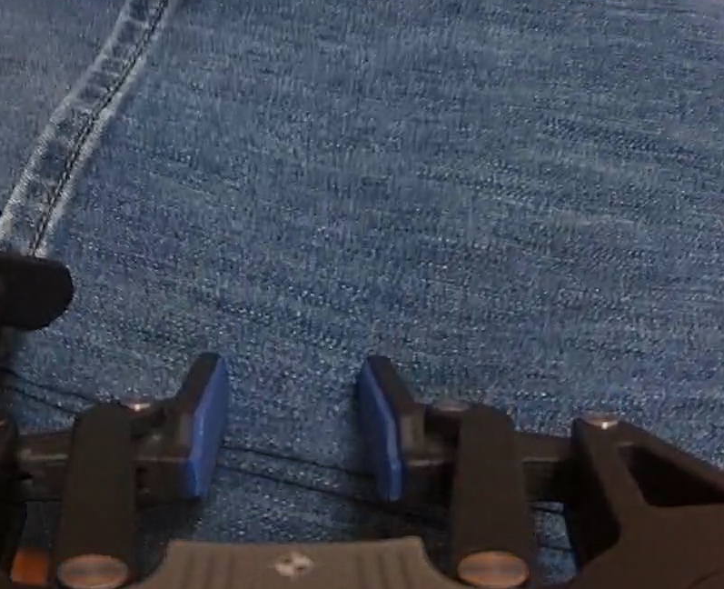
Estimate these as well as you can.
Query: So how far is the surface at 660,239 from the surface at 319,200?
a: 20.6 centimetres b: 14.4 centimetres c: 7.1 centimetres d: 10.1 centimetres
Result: d
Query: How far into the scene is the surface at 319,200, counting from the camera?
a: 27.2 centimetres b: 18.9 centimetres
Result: b
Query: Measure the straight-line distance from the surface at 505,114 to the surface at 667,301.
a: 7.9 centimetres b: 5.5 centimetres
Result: a
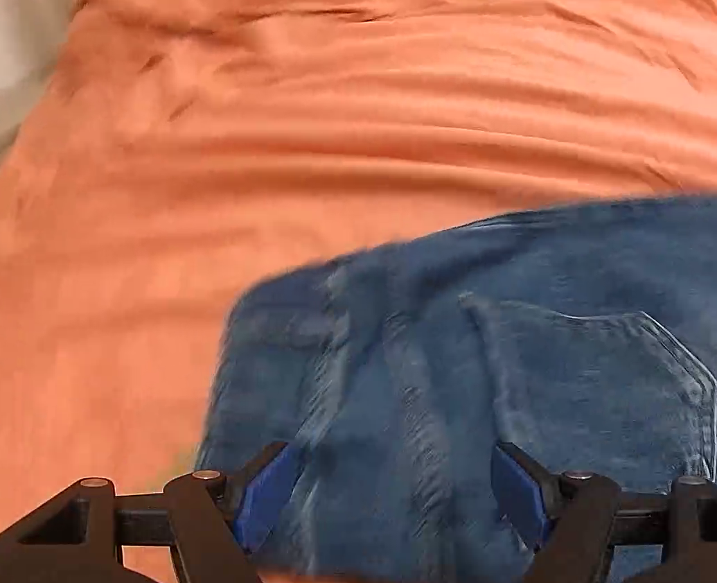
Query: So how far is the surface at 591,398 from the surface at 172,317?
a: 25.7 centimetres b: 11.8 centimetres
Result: a
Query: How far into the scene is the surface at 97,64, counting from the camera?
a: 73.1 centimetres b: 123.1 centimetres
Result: a
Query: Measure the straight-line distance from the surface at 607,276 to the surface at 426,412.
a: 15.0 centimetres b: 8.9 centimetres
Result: a
